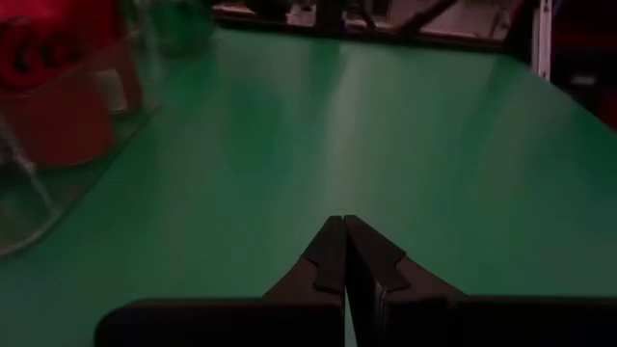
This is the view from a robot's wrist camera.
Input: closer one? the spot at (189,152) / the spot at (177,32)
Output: The spot at (189,152).
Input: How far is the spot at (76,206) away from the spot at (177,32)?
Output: 30 centimetres.
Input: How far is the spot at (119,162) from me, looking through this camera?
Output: 27 centimetres.
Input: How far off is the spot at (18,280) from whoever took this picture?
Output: 18 centimetres.
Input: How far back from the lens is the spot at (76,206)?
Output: 23 centimetres.
